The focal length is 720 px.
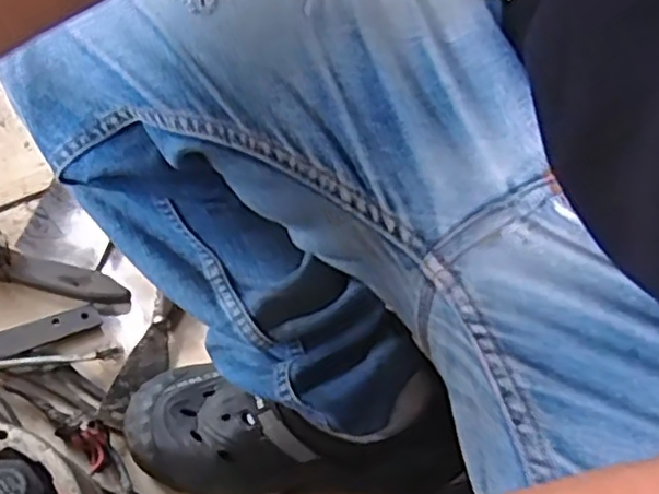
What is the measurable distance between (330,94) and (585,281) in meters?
0.154

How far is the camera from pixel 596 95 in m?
0.318

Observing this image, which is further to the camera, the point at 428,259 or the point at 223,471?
the point at 223,471

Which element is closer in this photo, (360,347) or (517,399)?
(517,399)

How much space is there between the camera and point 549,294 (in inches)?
13.62

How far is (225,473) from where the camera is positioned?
0.577m

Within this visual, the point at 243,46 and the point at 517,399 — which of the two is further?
the point at 243,46

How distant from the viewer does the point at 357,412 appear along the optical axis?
499mm

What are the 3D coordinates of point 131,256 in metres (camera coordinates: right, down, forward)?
(-0.139, 0.006, 0.487)

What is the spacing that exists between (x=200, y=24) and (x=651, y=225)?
245 mm

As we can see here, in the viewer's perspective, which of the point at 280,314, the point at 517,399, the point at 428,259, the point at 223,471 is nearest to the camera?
the point at 517,399

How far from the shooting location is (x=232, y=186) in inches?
17.29

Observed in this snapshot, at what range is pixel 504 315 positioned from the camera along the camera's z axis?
0.346m

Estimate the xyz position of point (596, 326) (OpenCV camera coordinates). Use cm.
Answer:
(10.8, 3.4, 33.4)

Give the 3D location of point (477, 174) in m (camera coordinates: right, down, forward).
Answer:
(0.068, -0.035, 0.379)

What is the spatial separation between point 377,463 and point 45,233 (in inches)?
16.17

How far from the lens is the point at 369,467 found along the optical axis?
0.563 metres

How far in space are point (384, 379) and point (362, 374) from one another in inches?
0.65

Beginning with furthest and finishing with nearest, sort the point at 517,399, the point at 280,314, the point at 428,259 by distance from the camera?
the point at 280,314, the point at 428,259, the point at 517,399

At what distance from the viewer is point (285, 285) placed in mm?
485

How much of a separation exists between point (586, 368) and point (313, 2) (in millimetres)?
239

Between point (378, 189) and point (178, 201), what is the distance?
5.32 inches

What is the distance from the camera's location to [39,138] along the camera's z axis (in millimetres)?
420
